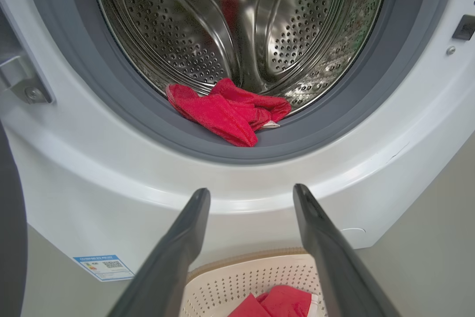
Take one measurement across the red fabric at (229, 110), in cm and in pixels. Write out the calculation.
True span ≈ 13.5 cm
Edges: (166, 88), (264, 123)
Span in pixels = √((264 − 166)² + (123 − 88)²) = 104 px
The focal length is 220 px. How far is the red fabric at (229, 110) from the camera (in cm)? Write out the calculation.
Distance = focal length × true span / span in pixels = 220 × 13.5 / 104 = 28.6 cm
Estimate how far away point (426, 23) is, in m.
0.187
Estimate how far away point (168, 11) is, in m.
0.425
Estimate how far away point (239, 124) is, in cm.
26.4
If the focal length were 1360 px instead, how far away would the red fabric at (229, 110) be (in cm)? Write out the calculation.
Distance = focal length × true span / span in pixels = 1360 × 13.5 / 104 = 176.5 cm
